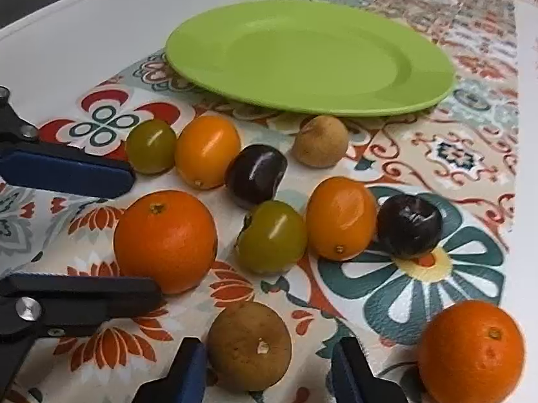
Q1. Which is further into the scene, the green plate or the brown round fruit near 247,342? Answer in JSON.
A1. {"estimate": "green plate"}

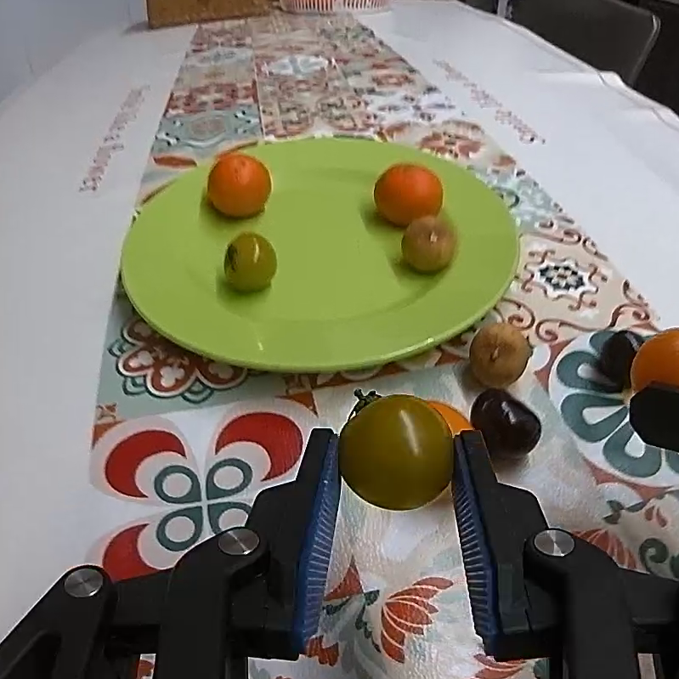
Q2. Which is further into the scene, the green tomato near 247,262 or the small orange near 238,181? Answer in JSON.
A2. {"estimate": "small orange"}

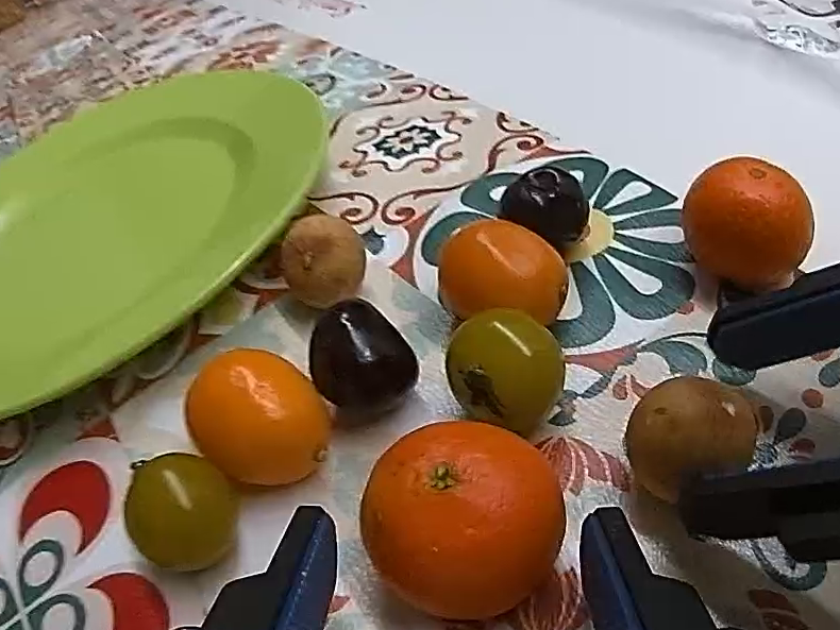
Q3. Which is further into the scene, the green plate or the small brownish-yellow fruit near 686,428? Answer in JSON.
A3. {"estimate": "green plate"}

